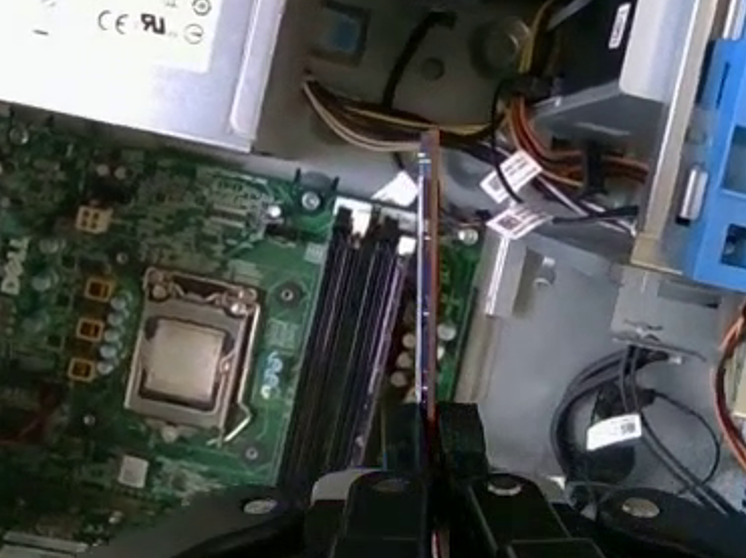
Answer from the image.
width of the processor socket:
5.1 cm
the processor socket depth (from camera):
35.4 cm
